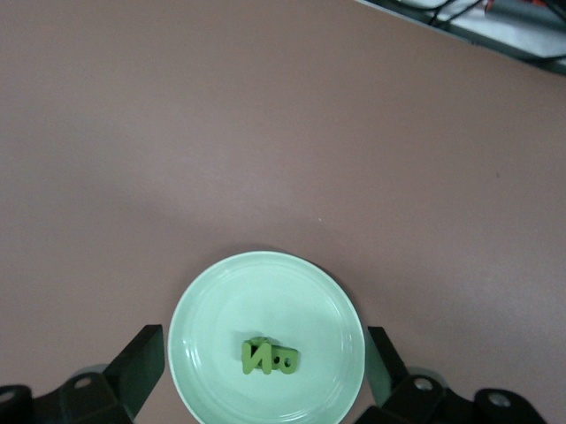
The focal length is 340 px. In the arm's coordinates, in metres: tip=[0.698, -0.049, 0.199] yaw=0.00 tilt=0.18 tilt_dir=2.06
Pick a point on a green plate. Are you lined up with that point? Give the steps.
Green plate: at (271, 295)
Where the gripper would land: (293, 287)
Error right in the picture ≈ -0.023 m
Error up in the picture ≈ -0.008 m
Picture right, in the arm's axes = (cos(yaw), sin(yaw)) = (cos(0.00), sin(0.00)) = (1.000, 0.000)
Picture up, in the arm's axes = (-sin(yaw), cos(yaw)) = (0.000, 1.000)
Move = error right × picture right + error up × picture up = -0.023 × (1.000, 0.000) + (-0.008) × (0.000, 1.000) = (-0.023, -0.008) m
Goal = tip + move = (0.698, -0.049) + (-0.023, -0.008) = (0.675, -0.057) m
Distance to move = √((-0.023)² + (-0.008)²) = 0.024 m
Lined up (within 0.02 m)? 0.024 ≥ 0.02, so no
